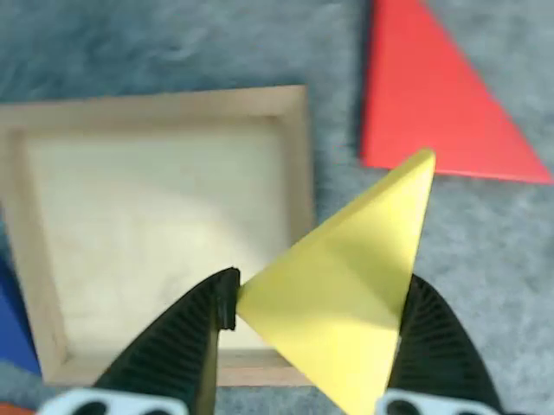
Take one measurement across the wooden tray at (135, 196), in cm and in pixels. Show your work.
True size ≈ 12.2 cm
Edges: (12, 247), (313, 223)
Apparent size = √((313 − 12)² + (247 − 223)²) = 302 px
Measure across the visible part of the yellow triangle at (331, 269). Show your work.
True size ≈ 3.5 cm
Edges: (279, 258), (407, 286)
Apparent size = √((407 − 279)² + (286 − 258)²) = 131 px
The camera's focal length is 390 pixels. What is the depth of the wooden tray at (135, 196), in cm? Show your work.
Depth = focal length × true size / apparent size = 390 × 12.2 / 302 = 15.8 cm
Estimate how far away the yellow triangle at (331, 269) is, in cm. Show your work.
Depth = focal length × true size / apparent size = 390 × 3.5 / 131 = 10.4 cm
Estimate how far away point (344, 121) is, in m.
0.146
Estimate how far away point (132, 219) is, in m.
0.158
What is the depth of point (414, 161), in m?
0.097
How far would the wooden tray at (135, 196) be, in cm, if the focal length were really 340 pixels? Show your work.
Depth = focal length × true size / apparent size = 340 × 12.2 / 302 = 13.7 cm
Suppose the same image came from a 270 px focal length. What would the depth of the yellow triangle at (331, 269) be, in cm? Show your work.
Depth = focal length × true size / apparent size = 270 × 3.5 / 131 = 7.2 cm
